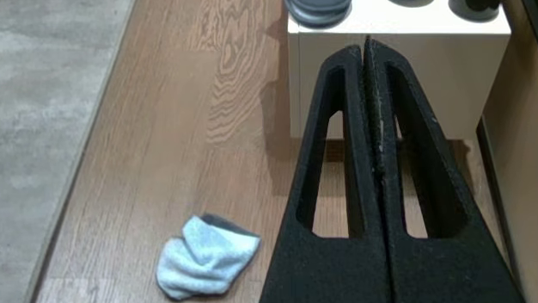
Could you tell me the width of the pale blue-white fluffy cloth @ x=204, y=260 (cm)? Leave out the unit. 17.6
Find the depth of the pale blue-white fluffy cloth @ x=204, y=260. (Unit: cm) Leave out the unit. 101.5
